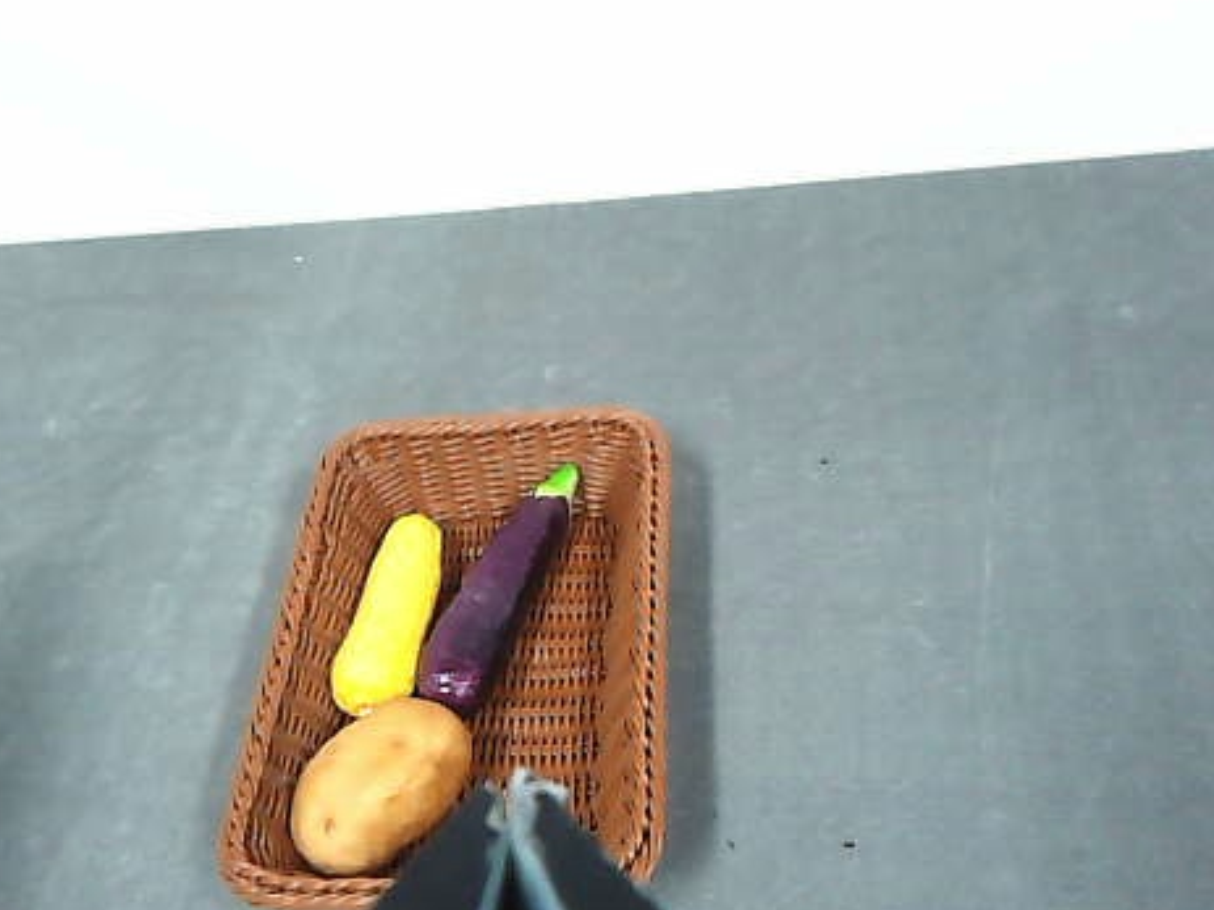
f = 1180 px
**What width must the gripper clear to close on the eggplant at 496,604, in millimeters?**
36 mm

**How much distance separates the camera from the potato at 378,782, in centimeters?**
51.6 cm

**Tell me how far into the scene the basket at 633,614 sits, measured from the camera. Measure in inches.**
22.4 in

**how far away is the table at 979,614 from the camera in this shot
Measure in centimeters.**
60.6 cm

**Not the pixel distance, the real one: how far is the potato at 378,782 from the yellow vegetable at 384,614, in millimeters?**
101 mm

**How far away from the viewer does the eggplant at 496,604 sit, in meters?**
0.590 m

